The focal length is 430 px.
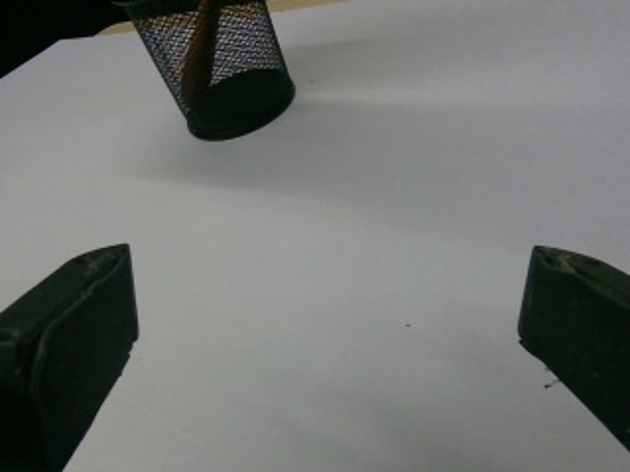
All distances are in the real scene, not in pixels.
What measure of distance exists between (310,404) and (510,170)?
135 mm

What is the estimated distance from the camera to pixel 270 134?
273 millimetres

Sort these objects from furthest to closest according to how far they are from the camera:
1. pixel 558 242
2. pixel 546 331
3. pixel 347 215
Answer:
1. pixel 347 215
2. pixel 558 242
3. pixel 546 331

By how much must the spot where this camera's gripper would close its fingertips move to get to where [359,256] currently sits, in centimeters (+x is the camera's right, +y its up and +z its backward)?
(1.7, -0.3, -7.3)

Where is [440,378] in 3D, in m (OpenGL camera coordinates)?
(0.040, -0.046, -0.142)

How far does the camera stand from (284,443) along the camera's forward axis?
0.458 feet

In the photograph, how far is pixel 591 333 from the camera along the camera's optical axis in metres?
0.08

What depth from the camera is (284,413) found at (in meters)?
0.15

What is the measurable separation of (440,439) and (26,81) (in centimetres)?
60.7

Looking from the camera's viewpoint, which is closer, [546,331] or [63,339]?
[63,339]

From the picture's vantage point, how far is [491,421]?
129mm

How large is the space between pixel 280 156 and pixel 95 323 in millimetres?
193

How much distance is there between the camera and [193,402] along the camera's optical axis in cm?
15.8

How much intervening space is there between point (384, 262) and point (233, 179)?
0.369ft

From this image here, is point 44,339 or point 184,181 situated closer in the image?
point 44,339

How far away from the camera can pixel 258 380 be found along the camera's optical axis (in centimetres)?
15.7

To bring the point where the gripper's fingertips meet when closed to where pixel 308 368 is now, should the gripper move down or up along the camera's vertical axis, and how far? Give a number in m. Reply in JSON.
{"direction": "down", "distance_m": 0.042}

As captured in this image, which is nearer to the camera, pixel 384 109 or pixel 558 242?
pixel 558 242

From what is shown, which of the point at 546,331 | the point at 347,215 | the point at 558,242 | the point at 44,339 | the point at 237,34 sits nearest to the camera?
the point at 44,339

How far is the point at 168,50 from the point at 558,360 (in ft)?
0.80

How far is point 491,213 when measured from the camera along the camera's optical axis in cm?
18.3

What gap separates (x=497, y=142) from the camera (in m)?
0.21

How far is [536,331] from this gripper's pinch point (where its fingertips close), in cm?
5.1

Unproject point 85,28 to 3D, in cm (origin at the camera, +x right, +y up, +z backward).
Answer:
(-80.5, 73.0, -144.3)

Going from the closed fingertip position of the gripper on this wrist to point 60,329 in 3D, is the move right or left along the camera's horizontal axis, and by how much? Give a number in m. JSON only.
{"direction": "left", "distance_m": 0.040}

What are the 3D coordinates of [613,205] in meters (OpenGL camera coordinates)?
(0.114, 0.012, -0.170)

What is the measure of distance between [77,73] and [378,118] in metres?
0.40
